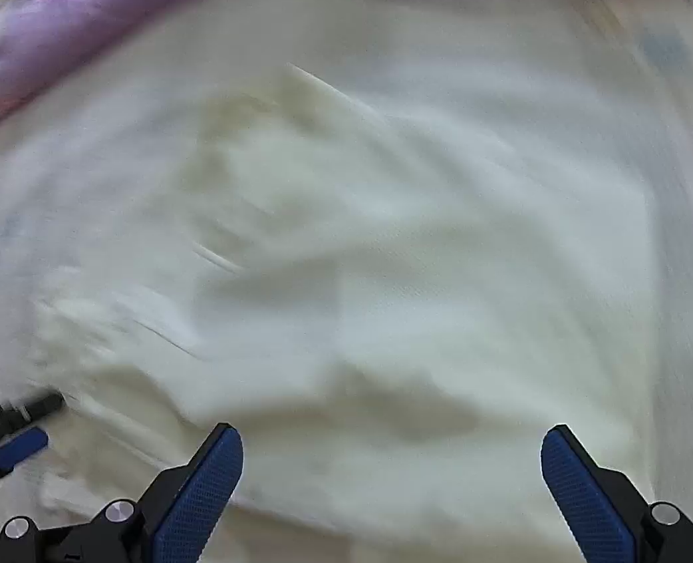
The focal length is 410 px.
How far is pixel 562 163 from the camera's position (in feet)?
0.885

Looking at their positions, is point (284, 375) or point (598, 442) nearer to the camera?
point (598, 442)

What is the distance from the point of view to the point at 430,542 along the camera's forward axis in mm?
226

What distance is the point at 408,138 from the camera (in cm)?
29.6

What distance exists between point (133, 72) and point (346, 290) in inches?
18.35

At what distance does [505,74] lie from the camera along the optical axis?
30.4 cm

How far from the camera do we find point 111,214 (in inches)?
15.49

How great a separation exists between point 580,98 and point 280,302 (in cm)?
29.5

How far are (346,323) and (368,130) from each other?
0.483 feet

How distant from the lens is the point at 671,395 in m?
0.201

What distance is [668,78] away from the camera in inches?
10.15

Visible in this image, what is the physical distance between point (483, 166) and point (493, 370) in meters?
0.144

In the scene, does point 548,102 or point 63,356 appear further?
point 63,356

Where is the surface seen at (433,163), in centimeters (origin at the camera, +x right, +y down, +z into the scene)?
(6.2, -8.7, 28.5)

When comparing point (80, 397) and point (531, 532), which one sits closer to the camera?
point (531, 532)

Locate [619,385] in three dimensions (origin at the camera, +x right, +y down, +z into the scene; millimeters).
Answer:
(168, 61, 205)

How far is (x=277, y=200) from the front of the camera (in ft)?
1.021

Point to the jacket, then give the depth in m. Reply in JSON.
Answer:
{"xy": [389, 285], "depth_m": 0.270}
